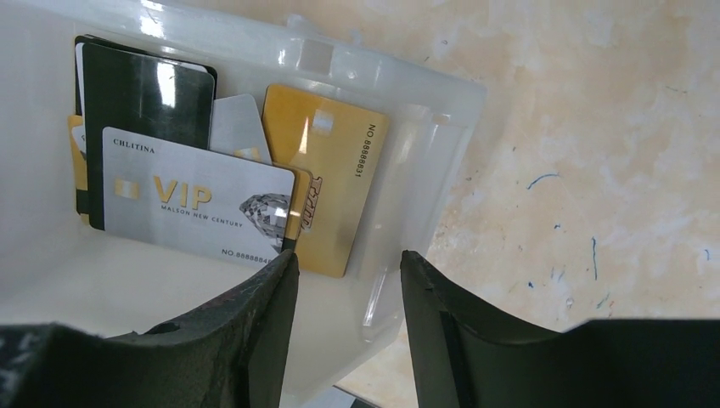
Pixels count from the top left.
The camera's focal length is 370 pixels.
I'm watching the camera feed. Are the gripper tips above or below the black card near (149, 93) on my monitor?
In the picture, the gripper tips are below the black card near (149, 93).
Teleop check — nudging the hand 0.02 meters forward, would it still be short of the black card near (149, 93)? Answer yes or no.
Yes.
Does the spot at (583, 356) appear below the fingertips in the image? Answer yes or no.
Yes.
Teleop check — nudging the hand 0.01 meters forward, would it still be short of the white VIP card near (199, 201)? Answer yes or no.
Yes.
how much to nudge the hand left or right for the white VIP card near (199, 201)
71 millimeters left, roughly.
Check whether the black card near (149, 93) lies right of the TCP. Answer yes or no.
No.
